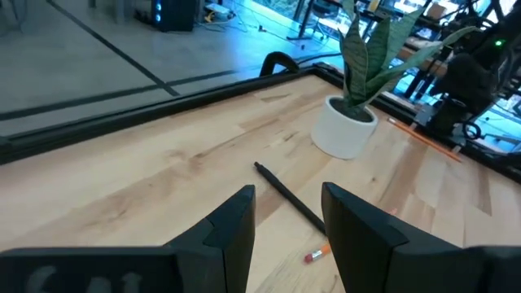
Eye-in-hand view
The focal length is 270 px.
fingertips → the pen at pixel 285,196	24.4 centimetres
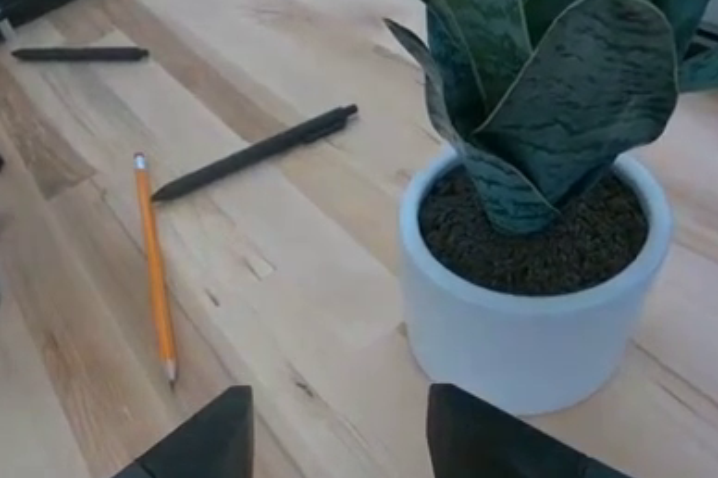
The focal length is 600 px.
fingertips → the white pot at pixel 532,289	12.5 centimetres
